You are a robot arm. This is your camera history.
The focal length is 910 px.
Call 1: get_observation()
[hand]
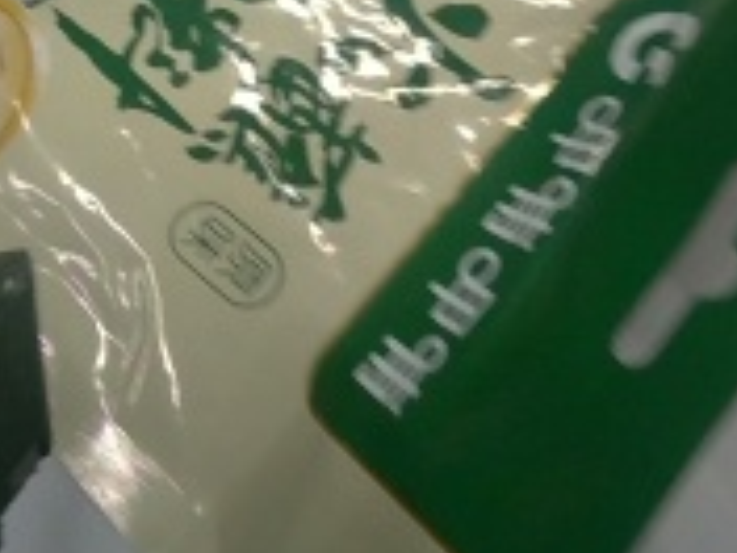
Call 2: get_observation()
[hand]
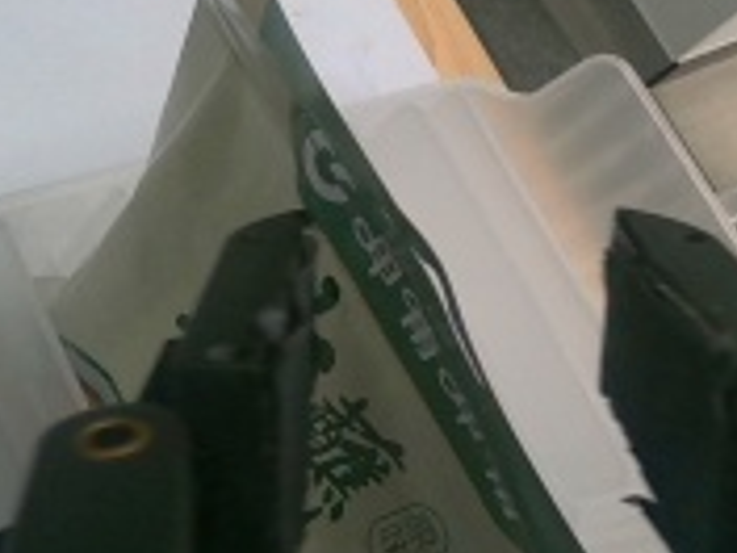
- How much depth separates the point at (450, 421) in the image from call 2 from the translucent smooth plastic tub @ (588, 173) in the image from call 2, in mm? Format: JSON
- {"result_mm": 171}
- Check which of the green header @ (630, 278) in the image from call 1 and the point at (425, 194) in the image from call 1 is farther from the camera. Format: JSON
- {"result": "point at (425, 194) in the image from call 1"}
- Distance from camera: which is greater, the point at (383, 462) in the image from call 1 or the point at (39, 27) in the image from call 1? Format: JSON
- {"result": "point at (39, 27) in the image from call 1"}
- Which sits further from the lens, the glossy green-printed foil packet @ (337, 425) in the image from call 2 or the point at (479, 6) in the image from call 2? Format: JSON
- {"result": "point at (479, 6) in the image from call 2"}
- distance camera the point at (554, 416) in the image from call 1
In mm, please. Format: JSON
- {"result_mm": 90}
